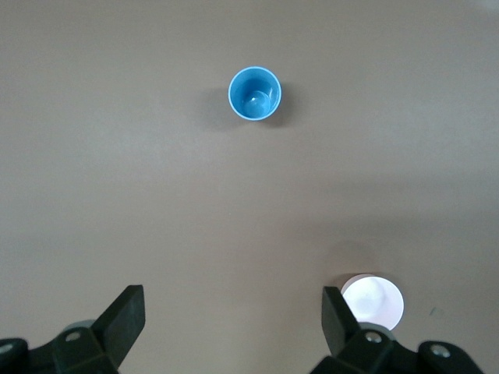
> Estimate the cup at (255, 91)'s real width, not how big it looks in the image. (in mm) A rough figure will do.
86
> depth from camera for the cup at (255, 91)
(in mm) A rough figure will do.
564
